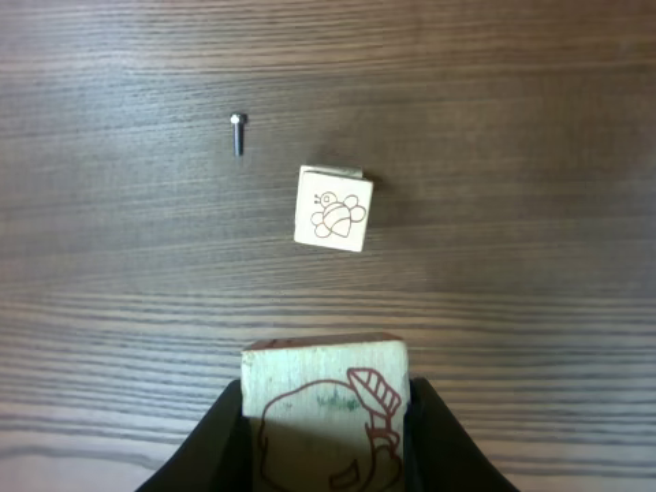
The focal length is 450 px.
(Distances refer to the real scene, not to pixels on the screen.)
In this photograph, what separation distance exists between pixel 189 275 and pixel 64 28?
0.149 meters

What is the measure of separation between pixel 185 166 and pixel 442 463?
0.730 ft

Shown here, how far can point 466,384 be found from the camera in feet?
0.863

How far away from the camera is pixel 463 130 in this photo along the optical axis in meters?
0.235

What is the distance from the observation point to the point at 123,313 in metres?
0.268

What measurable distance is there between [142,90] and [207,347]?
0.495 feet

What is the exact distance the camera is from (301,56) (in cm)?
23.4

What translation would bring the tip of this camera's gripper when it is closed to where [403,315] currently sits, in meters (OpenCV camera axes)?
(0.043, 0.006, 0.162)

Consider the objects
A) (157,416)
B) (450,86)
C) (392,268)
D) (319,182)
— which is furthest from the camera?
(157,416)

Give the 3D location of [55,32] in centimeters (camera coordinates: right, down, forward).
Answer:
(-14.7, -11.5, 24.1)

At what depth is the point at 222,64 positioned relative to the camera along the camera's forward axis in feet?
0.780

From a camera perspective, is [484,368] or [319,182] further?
[484,368]

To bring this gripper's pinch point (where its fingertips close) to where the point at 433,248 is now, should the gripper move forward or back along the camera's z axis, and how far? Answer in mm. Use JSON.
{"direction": "forward", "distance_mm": 153}

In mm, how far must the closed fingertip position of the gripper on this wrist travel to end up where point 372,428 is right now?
16

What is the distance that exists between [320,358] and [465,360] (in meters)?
0.203

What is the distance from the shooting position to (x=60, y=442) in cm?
29.0

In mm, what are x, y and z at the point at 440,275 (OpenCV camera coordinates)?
(64, 17, 251)

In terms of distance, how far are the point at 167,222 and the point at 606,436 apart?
0.960 ft

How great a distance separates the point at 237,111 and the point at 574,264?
20.5cm

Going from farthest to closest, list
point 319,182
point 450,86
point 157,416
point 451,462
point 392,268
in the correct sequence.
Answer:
point 157,416 → point 392,268 → point 450,86 → point 319,182 → point 451,462

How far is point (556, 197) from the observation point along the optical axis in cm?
23.8

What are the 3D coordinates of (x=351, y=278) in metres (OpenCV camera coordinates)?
(0.014, 0.018, 0.255)

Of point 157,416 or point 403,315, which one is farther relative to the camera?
point 157,416

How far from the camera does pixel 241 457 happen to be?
2.91 inches

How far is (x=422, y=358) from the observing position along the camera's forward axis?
0.262 metres

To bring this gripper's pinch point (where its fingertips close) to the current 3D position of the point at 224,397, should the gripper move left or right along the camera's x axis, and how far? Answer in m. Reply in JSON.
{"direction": "left", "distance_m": 0.021}

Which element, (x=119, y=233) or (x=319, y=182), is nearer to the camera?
(x=319, y=182)
